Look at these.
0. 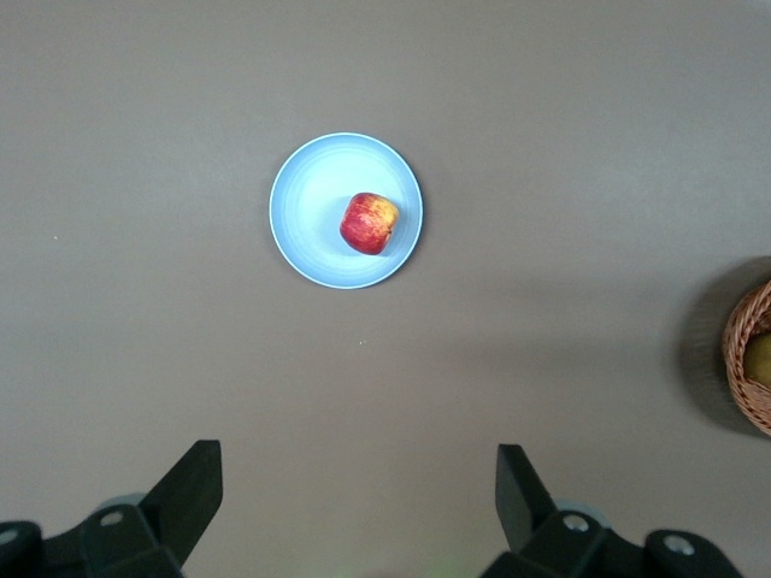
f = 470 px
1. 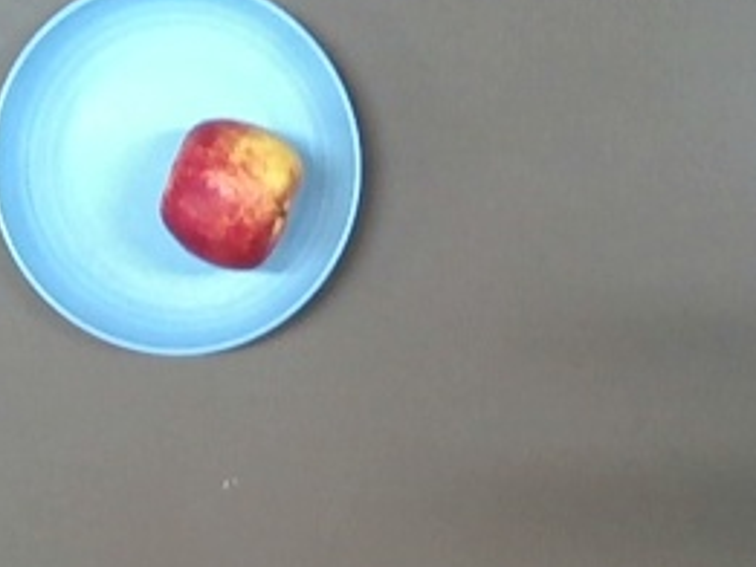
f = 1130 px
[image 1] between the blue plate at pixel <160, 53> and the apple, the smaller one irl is the apple.
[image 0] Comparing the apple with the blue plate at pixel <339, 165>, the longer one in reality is the blue plate.
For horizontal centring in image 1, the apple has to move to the right.
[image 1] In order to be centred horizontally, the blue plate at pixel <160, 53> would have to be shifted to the right.
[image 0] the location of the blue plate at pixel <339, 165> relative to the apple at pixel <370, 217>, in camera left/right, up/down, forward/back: 4.4 centimeters left, 7.8 centimeters up and 6.0 centimeters forward
